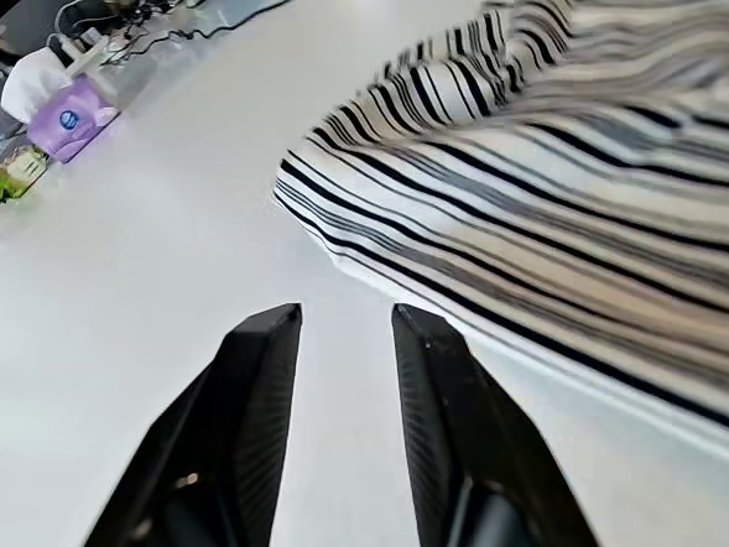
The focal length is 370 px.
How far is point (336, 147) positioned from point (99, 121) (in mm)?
580

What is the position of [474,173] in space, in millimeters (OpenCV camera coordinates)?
(50, -45, 176)

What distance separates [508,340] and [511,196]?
0.067 meters

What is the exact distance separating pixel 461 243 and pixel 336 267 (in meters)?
0.064

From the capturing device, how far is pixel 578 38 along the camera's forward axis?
0.229 metres

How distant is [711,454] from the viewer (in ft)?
0.339

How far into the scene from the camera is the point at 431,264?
0.166 metres

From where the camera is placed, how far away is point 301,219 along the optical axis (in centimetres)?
21.2

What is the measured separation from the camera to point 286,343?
0.081m

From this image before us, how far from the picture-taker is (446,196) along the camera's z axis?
0.585 feet

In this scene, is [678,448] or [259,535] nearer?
[259,535]

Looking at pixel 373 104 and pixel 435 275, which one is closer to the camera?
pixel 435 275

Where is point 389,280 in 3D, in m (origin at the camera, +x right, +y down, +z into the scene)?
(0.011, 0.003, 0.171)

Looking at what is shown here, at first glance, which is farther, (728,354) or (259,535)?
(728,354)

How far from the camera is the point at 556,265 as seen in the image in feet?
0.480

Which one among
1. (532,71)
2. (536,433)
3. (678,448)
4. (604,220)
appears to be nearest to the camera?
(536,433)

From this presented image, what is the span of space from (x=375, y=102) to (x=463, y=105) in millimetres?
55

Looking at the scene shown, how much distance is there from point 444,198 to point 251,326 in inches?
5.01

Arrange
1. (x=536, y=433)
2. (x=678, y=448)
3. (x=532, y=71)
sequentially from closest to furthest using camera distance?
(x=536, y=433), (x=678, y=448), (x=532, y=71)

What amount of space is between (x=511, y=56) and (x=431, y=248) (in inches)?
5.72

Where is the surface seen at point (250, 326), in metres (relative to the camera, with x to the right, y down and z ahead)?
(-0.024, 0.011, 0.076)

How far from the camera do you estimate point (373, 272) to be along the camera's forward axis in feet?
0.581

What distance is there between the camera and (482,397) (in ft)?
0.200
